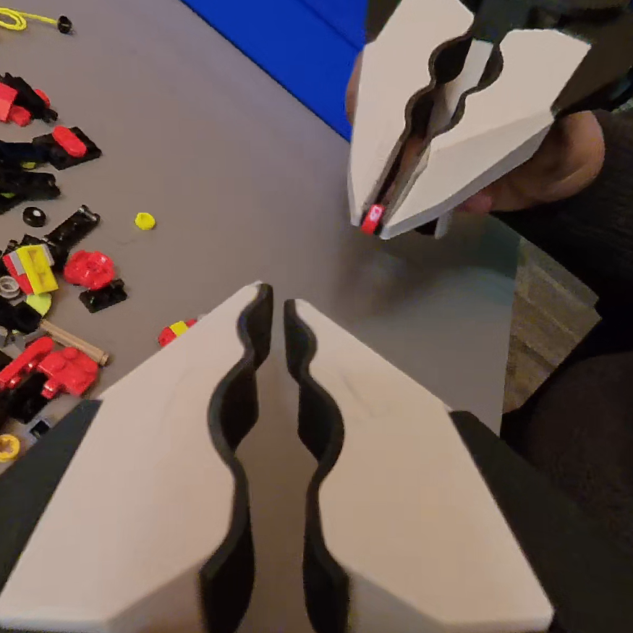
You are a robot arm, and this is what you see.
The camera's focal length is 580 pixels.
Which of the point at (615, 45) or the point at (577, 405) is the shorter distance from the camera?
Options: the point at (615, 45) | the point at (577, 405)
the point at (615, 45)
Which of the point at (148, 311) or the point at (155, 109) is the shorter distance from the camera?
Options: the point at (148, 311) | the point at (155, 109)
the point at (148, 311)
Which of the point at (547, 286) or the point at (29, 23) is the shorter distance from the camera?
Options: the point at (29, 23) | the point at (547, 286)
the point at (29, 23)
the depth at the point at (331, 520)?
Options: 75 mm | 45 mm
75 mm
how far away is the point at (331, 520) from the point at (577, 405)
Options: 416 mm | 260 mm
260 mm
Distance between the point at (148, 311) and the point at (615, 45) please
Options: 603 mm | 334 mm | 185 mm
185 mm
